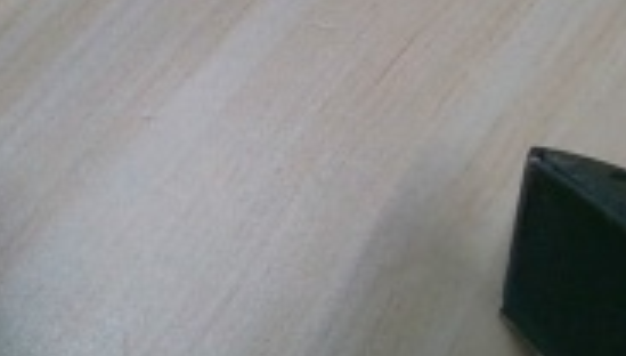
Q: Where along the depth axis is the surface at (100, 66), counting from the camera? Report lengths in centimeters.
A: Around 11.6 cm
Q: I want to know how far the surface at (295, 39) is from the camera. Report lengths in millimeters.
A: Around 127 mm
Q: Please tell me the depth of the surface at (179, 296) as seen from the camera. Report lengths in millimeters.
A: Around 103 mm
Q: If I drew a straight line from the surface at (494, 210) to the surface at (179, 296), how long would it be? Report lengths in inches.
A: Around 1.9 in
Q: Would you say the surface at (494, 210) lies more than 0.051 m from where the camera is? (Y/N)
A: Y
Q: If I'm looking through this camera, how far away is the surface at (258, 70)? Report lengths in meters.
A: Around 0.122 m
